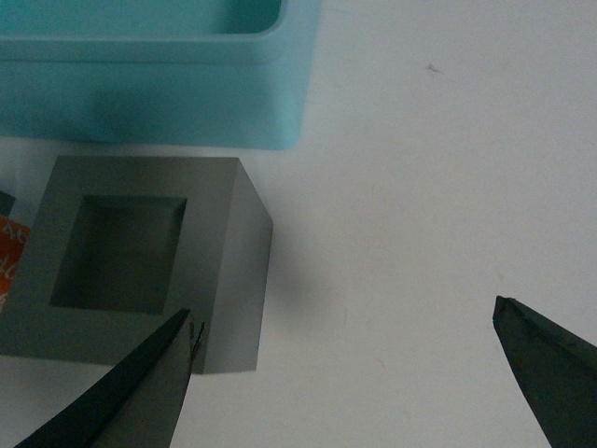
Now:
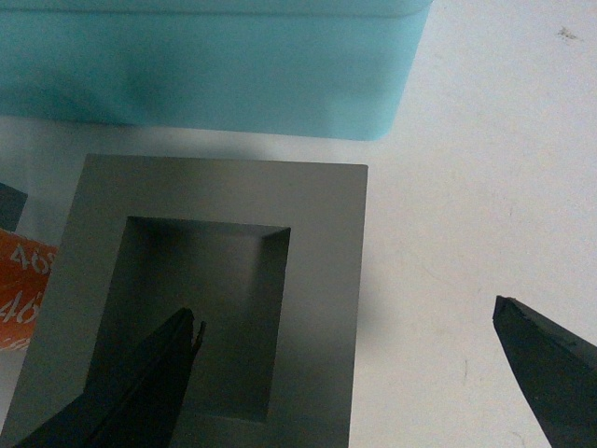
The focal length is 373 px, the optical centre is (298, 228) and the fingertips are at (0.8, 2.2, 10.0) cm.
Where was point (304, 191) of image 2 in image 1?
[197, 175]
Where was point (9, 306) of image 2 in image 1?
[0, 264]
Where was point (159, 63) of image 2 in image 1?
[114, 97]
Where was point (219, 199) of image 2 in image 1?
[143, 182]
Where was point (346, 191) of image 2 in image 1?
[223, 175]
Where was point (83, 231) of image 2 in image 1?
[52, 207]
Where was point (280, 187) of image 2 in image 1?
[182, 173]
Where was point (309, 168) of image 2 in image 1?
[202, 161]
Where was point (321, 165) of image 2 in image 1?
[209, 158]
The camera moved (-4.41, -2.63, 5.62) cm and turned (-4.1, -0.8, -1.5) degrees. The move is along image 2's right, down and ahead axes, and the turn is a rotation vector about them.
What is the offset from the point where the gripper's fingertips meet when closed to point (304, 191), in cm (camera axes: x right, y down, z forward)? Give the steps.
Same point in image 1: (197, 175)
Lens distortion: small
Corrected for the turn = (197, 175) rotated by (4.1, 0.8, 1.5) degrees = (203, 145)
Disparity in x = 203 - 304 = -101 px
Pixels from centre = 203 - 298 = -95 px
Depth = (focal length * move right - pixels from centre * move ahead) / disparity = (373 * (-4.41) - (-95) * 5.62) / (-101) = (-1644.93 - (-533.9)) / (-101) = -1111.03 / (-101) = 11.0 cm
Right of the camera = (x - centre x) * depth / focal length = (304 - 298) * 11.0 / 373 = 0.2 cm
Down from the camera = (y - centre y) * depth / focal length = (191 - 228) * 11.0 / 373 = -1.1 cm
From the fingertips = (right, down, depth) - fingertips = (0.2, -1.1, 11.0) - (0.8, 2.2, 10.0) = (-0.6, -3.3, 1.0) cm
Between the fingers? no
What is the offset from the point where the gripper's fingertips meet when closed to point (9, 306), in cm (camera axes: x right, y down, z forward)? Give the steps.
Same point in image 1: (0, 264)
Lens distortion: small
Corrected for the turn = (0, 264) rotated by (4.1, 0.8, 1.5) degrees = (9, 229)
Disparity in y = 229 - 306 = -77 px
Pixels from centre = 229 - 228 = 1 px
Depth = (focal length * move down - pixels from centre * move ahead) / disparity = (373 * (-2.63) - 1 * 5.62) / (-77) = (-980.99 - 5.62) / (-77) = -986.61 / (-77) = 12.8 cm
Right of the camera ≈ -10.1 cm
Down from the camera ≈ 2.7 cm
From the fingertips = (right, down, depth) - fingertips = (-10.1, 2.7, 12.8) - (0.8, 2.2, 10.0) = (-10.9, 0.5, 2.8) cm
Between the fingers? no
